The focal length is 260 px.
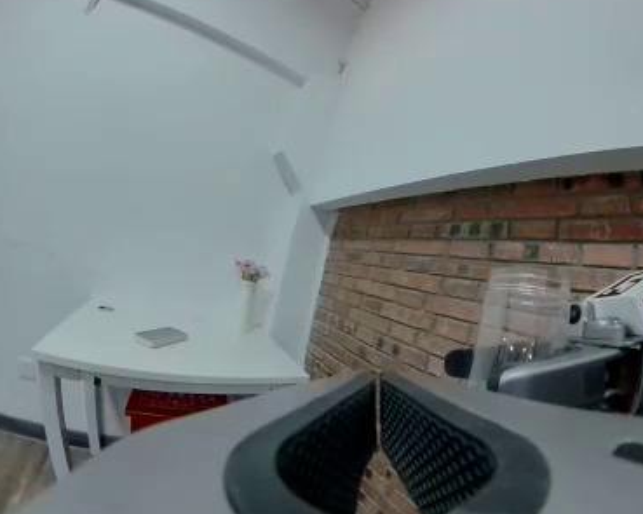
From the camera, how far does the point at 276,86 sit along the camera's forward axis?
4.277 ft

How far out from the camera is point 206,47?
3.658 ft

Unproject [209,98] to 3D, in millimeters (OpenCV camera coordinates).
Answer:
(-572, -760, 1167)

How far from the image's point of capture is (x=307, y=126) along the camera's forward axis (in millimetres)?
1259

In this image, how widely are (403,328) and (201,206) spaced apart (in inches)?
40.68

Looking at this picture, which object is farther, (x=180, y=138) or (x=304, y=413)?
(x=180, y=138)

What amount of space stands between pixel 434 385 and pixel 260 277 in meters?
1.17

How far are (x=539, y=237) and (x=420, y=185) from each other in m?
0.37

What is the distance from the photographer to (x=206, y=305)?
1256mm

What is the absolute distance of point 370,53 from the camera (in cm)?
116.6

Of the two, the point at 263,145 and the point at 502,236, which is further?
the point at 263,145

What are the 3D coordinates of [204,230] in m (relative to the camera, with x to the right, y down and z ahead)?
(-0.552, -0.120, 1.231)

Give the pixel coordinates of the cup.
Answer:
[523,314]

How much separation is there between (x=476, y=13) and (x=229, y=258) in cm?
144.1

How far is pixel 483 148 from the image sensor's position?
51.8cm

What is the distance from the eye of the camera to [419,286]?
78.3 cm

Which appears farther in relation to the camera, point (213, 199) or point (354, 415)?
point (213, 199)

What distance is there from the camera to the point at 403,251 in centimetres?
87.9
